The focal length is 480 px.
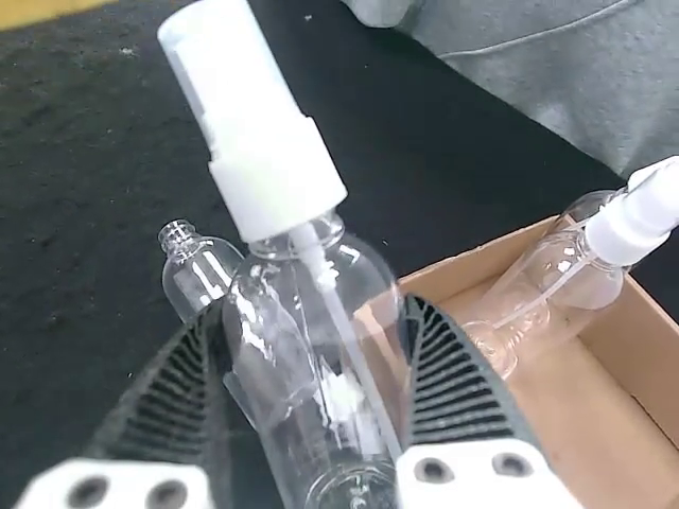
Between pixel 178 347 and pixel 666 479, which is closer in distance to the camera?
pixel 178 347

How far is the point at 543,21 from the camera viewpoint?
34.9cm

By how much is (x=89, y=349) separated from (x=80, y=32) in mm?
263

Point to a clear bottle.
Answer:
(319,425)

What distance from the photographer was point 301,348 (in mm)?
103

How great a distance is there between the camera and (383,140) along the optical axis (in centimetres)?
35.9

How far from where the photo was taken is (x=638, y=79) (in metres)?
0.340

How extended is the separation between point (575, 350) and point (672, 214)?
0.145 m

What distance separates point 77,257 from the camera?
9.99 inches

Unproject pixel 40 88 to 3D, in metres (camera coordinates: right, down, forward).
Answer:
(-0.194, -0.107, 0.321)

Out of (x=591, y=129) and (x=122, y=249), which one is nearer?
(x=122, y=249)

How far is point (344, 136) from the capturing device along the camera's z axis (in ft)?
1.156

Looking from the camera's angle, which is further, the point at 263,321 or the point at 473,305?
the point at 473,305

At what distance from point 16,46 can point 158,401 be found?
0.359m

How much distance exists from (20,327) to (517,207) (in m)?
0.308

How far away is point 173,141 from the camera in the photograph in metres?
0.317

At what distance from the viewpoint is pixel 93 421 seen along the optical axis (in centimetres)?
20.9

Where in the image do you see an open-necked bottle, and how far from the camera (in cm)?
(196, 270), 22.3 cm

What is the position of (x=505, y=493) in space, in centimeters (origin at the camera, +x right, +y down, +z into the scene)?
(2.5, 3.6, 7.2)
